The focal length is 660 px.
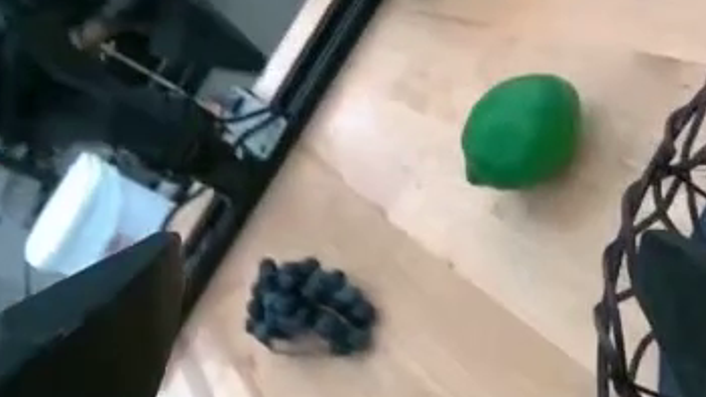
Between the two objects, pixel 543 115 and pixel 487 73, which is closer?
pixel 543 115

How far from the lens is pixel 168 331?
3.98 inches

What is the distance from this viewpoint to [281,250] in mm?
649

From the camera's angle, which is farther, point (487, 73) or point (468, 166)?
point (487, 73)

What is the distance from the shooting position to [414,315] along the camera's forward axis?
1.566ft

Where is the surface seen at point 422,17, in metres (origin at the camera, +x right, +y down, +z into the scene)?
(0.068, -0.179, 0.631)

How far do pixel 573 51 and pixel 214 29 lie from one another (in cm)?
26.0

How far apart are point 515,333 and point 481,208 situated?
0.098 metres

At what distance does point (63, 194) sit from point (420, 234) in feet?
6.982

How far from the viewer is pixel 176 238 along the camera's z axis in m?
0.105

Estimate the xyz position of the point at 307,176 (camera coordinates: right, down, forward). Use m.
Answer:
(-0.047, -0.024, 0.671)

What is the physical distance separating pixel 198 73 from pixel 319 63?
1.223 ft

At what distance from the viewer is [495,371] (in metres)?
0.407

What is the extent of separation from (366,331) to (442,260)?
80mm

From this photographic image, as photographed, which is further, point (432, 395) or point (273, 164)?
point (273, 164)

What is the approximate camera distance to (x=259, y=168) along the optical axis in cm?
71.2

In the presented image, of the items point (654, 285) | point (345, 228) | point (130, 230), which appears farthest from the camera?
point (130, 230)

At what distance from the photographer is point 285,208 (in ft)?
2.217

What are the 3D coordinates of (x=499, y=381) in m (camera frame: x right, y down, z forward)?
(0.088, 0.109, 0.402)

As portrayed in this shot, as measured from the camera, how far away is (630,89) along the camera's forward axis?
0.412m

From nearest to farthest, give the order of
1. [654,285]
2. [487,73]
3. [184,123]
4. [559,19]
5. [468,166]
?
[654,285], [468,166], [559,19], [487,73], [184,123]

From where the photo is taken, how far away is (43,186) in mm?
2530

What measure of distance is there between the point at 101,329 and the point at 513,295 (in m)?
0.367
